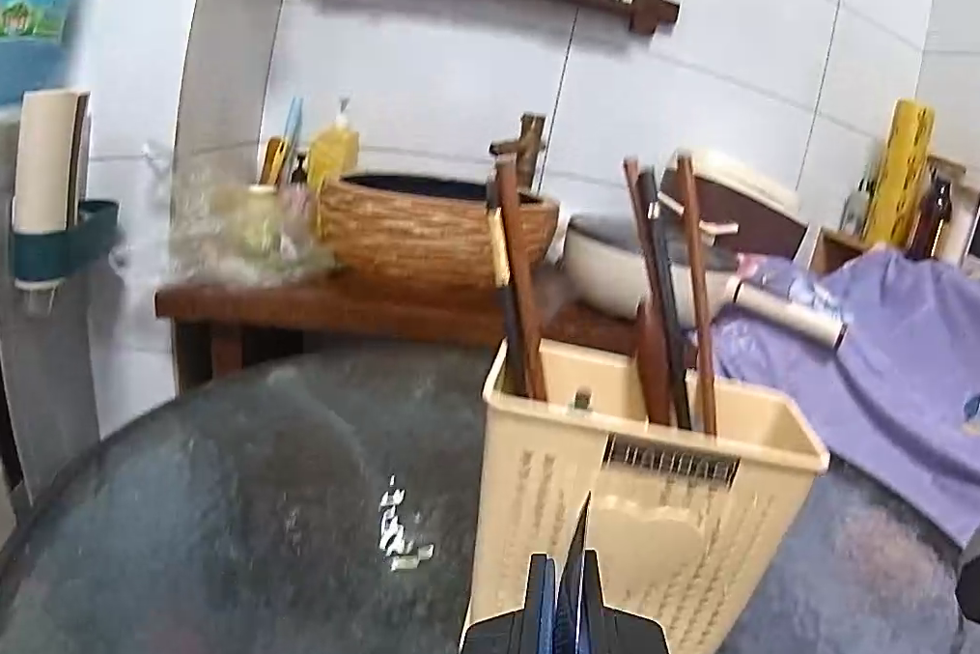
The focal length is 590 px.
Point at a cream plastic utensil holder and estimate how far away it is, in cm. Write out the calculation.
Location: (688, 514)
Edge pixels: (481, 478), (782, 538)
Span in the image = sqrt((782 - 481)^2 + (538 - 478)^2) = 307 px
Real span ≈ 13.0 cm
Distance from the camera = focal length * real span / span in the image = 590 * 13.0 / 307 = 25.0 cm
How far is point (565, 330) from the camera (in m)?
0.812
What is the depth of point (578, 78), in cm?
106.1
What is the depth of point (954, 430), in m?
0.760
